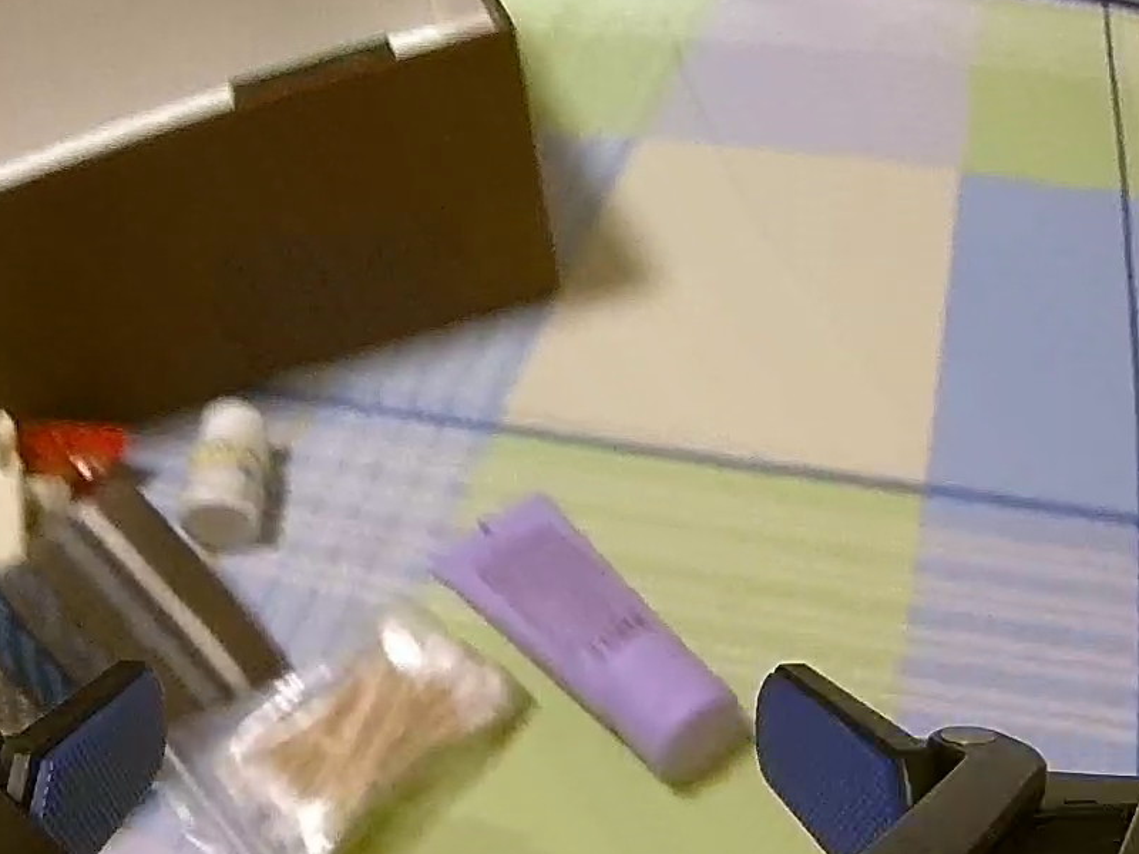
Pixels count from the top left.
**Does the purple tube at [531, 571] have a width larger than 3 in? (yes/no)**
No.

